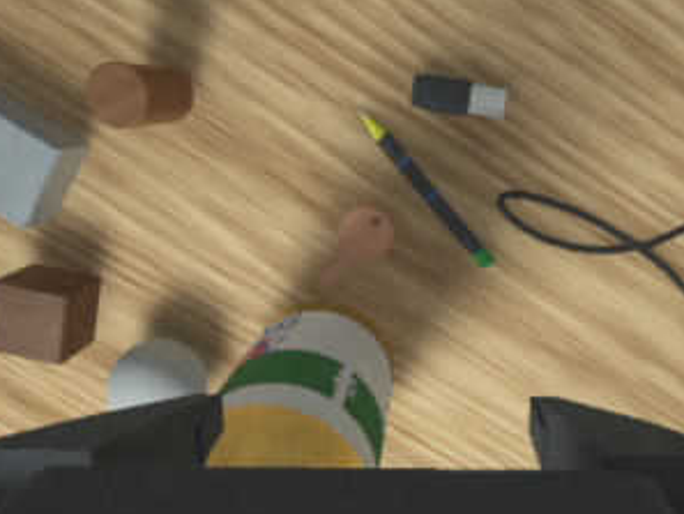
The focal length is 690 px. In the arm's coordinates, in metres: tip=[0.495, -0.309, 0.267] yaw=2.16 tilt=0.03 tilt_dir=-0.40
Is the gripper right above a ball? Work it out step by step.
Ball: pixel (155, 374)
Going straight down, the gripper lands at: (408, 246)
Offset right in the image ~ -0.106 m
Offset up in the image ~ -0.048 m
Image right, in the arm's axes = (cos(yaw), sin(yaw)) = (cos(2.16), sin(2.16)) = (-0.556, 0.831)
Image up, in the arm's axes = (-sin(yaw), cos(yaw)) = (-0.831, -0.556)
Move = offset right * image right + offset up * image up = -0.106 * (-0.556, 0.831) + (-0.048) * (-0.831, -0.556) = (0.099, -0.061) m
Target = tip + move = (0.495, -0.309) + (0.099, -0.061) = (0.594, -0.370) m
Distance to move = sqrt(0.099**2 + (-0.061)**2) = 0.116 m
Lined up (within 0.02 m)? 0.116 >= 0.02, so no
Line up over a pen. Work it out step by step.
Pen: pixel (429, 194)
Going straight down, the gripper lands at: (408, 246)
Offset right in the image ~ 0.009 m
Offset up in the image ~ 0.024 m
Image right, in the arm's axes = (cos(yaw), sin(yaw)) = (cos(2.16), sin(2.16)) = (-0.556, 0.831)
Image up, in the arm's axes = (-sin(yaw), cos(yaw)) = (-0.831, -0.556)
Move = offset right * image right + offset up * image up = 0.009 * (-0.556, 0.831) + 0.024 * (-0.831, -0.556) = (-0.025, -0.006) m
Target = tip + move = (0.495, -0.309) + (-0.025, -0.006) = (0.470, -0.315) m
Distance to move = sqrt((-0.025)**2 + (-0.006)**2) = 0.026 m
Lined up already (within 0.02 m)? 0.026 >= 0.02, so no
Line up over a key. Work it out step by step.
Key: pixel (360, 240)
Going straight down, the gripper lands at: (408, 246)
Offset right in the image ~ -0.022 m
Offset up in the image ~ 0.003 m
Image right, in the arm's axes = (cos(yaw), sin(yaw)) = (cos(2.16), sin(2.16)) = (-0.556, 0.831)
Image up, in the arm's axes = (-sin(yaw), cos(yaw)) = (-0.831, -0.556)
Move = offset right * image right + offset up * image up = -0.022 * (-0.556, 0.831) + 0.003 * (-0.831, -0.556) = (0.010, -0.020) m
Target = tip + move = (0.495, -0.309) + (0.010, -0.020) = (0.505, -0.329) m
Distance to move = sqrt(0.010**2 + (-0.020)**2) = 0.022 m
Lined up already (within 0.02 m)? 0.022 >= 0.02, so no
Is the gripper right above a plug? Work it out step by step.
Plug: pixel (457, 95)
Going straight down, the gripper lands at: (408, 246)
Offset right in the image ~ 0.020 m
Offset up in the image ~ 0.067 m
Image right, in the arm's axes = (cos(yaw), sin(yaw)) = (cos(2.16), sin(2.16)) = (-0.556, 0.831)
Image up, in the arm's axes = (-sin(yaw), cos(yaw)) = (-0.831, -0.556)
Move = offset right * image right + offset up * image up = 0.020 * (-0.556, 0.831) + 0.067 * (-0.831, -0.556) = (-0.067, -0.021) m
Target = tip + move = (0.495, -0.309) + (-0.067, -0.021) = (0.428, -0.330) m
Distance to move = sqrt((-0.067)**2 + (-0.021)**2) = 0.070 m
Lined up (within 0.02 m)? 0.070 >= 0.02, so no
